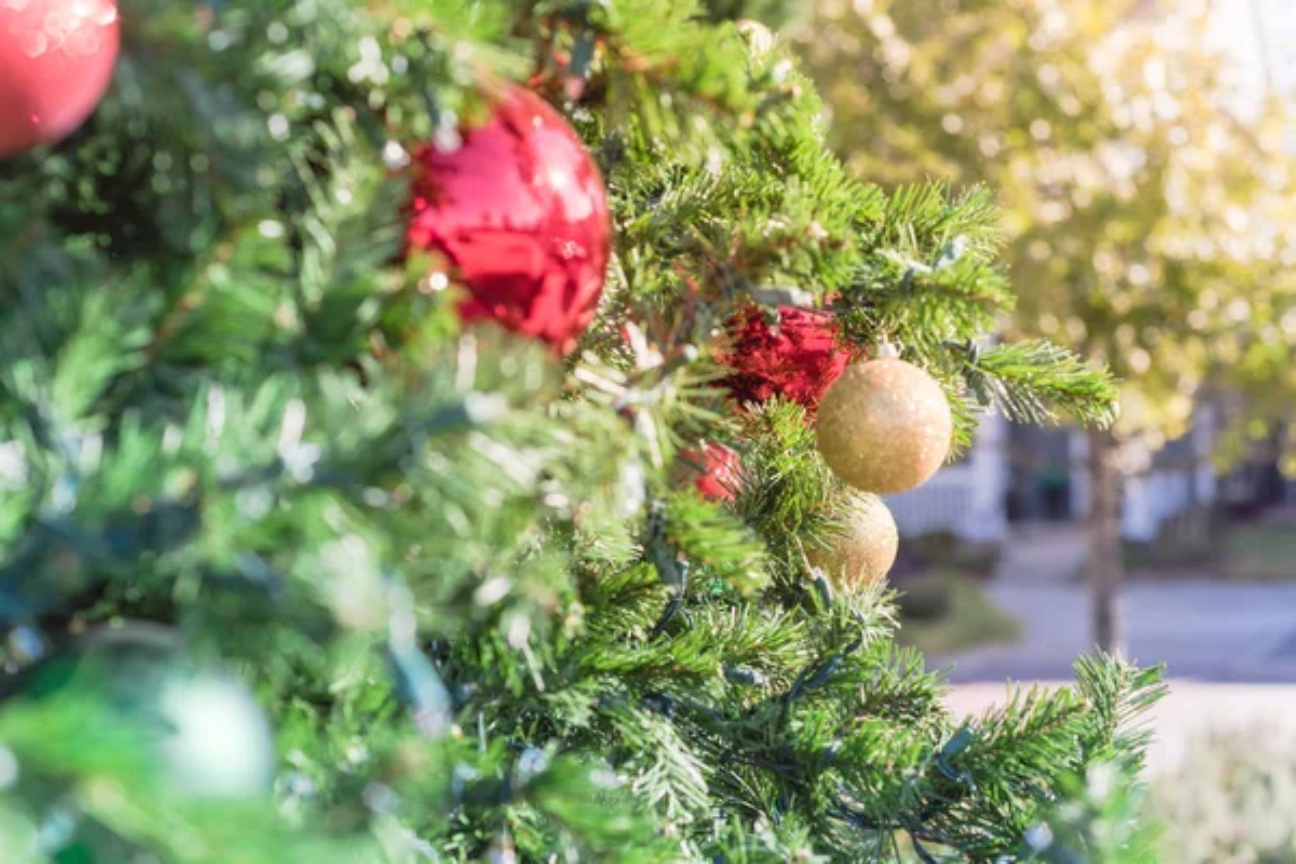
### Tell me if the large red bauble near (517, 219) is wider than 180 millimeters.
no

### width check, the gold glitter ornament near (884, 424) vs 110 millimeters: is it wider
no

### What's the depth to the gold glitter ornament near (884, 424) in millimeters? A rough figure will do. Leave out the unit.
1001

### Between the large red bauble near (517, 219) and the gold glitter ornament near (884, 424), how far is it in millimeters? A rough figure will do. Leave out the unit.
222

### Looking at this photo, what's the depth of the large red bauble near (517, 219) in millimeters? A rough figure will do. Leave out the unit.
920

